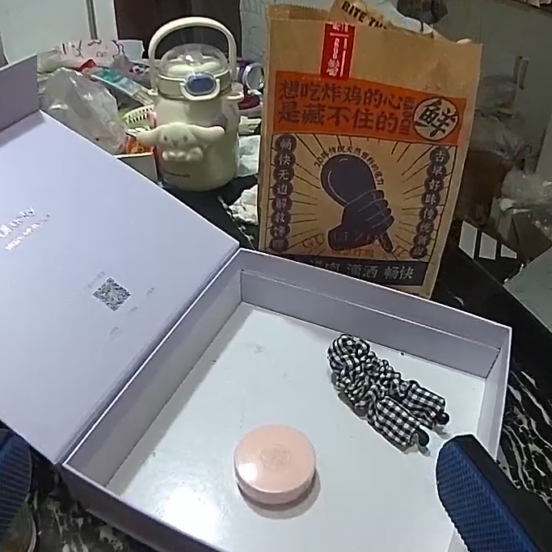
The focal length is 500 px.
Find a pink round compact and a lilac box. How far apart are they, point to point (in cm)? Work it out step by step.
Pink round compact: at (273, 457), depth ≈ 28.8 cm
Lilac box: at (107, 322), depth ≈ 31.0 cm
Offset across the image ≈ 13.2 cm
Depth offset = 31.0 - 28.8 = 2.2 cm
Straight-line distance = sqrt(offset across the image^2 + depth offset^2) = sqrt(13.2^2 + 2.2^2) = 13.4 cm
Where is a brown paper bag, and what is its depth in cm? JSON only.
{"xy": [368, 115], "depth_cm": 31.6}
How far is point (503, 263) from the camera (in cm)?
136.2
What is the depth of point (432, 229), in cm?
36.3
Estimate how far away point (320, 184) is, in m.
0.355
